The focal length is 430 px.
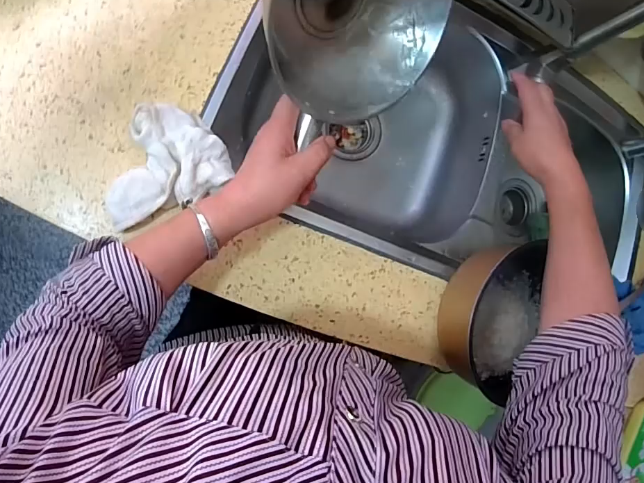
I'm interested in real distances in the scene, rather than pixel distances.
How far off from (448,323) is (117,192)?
1.384 feet

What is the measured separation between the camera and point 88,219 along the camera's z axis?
0.44 meters

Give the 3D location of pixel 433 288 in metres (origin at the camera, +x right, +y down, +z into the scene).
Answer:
(0.143, 0.062, 0.538)

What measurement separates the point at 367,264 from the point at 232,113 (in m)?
0.24

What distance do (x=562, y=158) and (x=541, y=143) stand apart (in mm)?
29

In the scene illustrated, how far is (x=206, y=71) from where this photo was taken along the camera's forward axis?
46.8 centimetres

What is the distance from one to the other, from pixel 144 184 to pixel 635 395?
37.24 inches

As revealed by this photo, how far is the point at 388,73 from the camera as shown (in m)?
0.45

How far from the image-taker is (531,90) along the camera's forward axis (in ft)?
1.41

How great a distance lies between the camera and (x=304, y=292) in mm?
499

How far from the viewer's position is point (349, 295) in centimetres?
51.1

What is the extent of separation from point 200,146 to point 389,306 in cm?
29.2

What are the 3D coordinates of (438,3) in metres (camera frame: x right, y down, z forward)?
(0.136, -0.261, 0.414)

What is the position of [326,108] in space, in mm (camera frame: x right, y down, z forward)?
(5, -131, 411)

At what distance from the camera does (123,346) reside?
1.167 ft

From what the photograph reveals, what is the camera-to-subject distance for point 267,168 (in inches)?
14.95

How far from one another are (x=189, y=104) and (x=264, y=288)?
23.2cm

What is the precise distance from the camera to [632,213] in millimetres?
644
